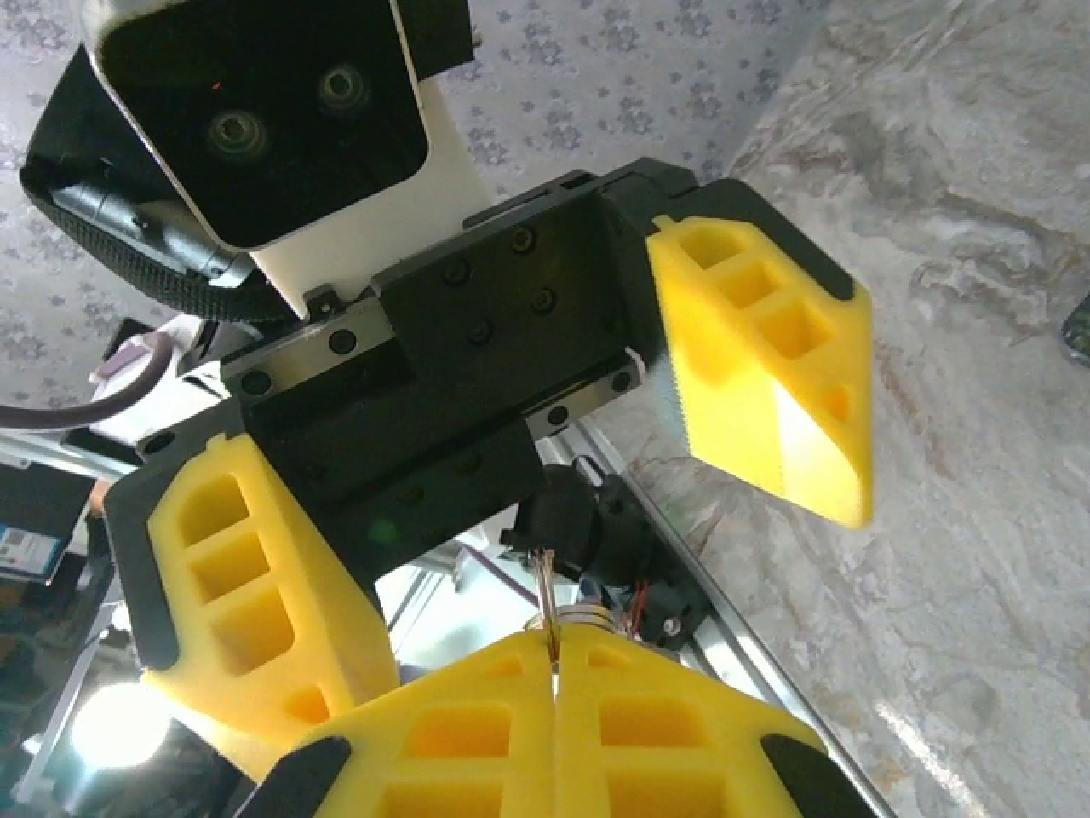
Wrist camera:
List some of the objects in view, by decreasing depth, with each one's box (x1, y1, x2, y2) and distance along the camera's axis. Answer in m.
1. black object: [0, 464, 94, 581]; 0.855 m
2. black object: [100, 0, 427, 249]; 0.109 m

